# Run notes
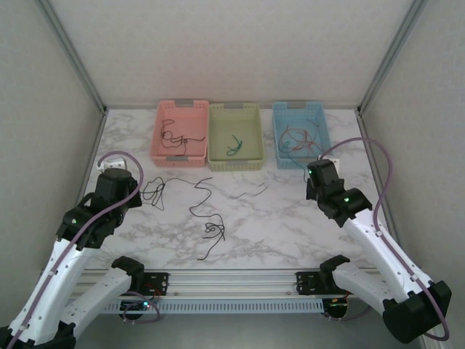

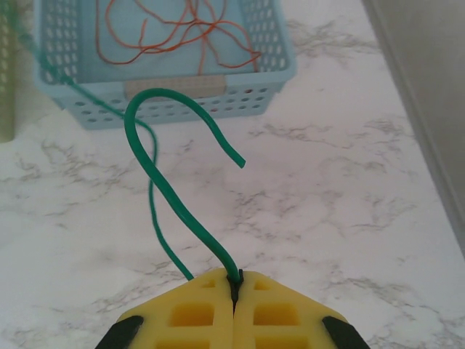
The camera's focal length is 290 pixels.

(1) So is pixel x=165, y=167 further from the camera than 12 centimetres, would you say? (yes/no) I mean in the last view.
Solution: Yes.
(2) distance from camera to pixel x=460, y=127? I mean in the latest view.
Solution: ~35.2 centimetres.
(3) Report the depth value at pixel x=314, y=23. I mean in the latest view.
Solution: ~38.0 centimetres.
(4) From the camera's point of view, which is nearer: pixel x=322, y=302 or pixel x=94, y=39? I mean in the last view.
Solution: Pixel x=322, y=302.
